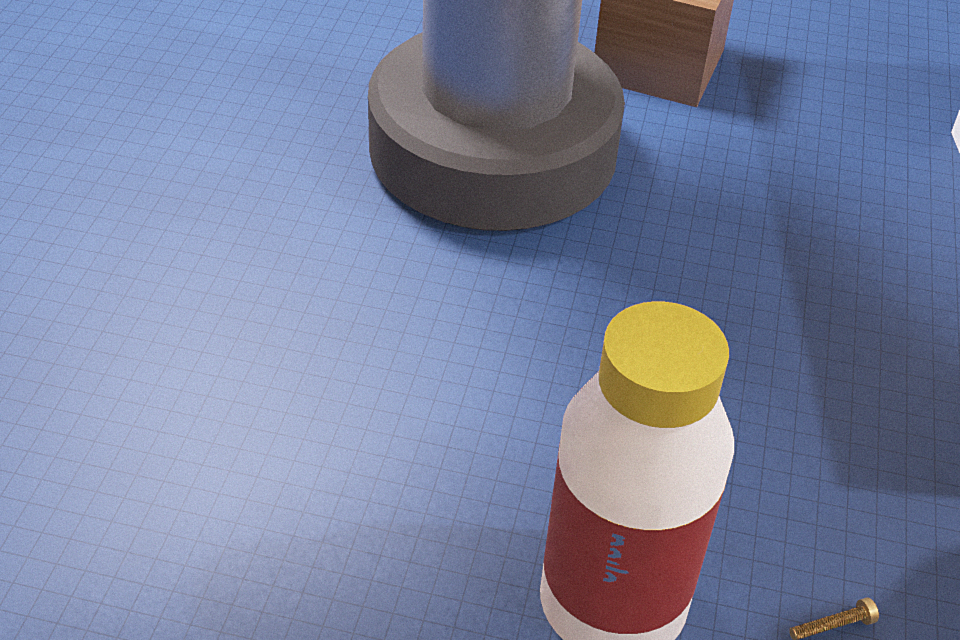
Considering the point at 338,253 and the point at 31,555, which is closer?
the point at 31,555

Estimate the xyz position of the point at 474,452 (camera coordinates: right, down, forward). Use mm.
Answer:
(-2, 43, 426)

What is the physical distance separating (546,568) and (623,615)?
2.8 centimetres

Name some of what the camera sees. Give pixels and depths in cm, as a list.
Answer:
- bottle (638,479): 31.8 cm

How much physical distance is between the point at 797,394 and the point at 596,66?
0.160 meters

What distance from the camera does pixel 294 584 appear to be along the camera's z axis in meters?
0.388

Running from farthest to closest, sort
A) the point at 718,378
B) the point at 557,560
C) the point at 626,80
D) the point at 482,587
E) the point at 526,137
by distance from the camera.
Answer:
the point at 626,80 > the point at 526,137 > the point at 482,587 > the point at 557,560 > the point at 718,378

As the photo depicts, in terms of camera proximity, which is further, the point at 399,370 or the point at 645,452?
the point at 399,370

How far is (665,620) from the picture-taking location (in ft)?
1.193

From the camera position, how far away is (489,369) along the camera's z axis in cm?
45.2

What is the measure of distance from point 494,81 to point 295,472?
0.161 m

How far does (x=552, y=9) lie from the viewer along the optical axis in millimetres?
459

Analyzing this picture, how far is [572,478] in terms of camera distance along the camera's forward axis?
33.2 centimetres

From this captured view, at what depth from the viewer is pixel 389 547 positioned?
0.398 m

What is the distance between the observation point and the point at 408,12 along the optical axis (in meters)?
0.608

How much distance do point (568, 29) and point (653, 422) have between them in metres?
0.209

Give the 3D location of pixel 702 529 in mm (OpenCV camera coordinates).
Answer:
(58, 54, 338)

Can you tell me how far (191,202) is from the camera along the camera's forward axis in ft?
1.663
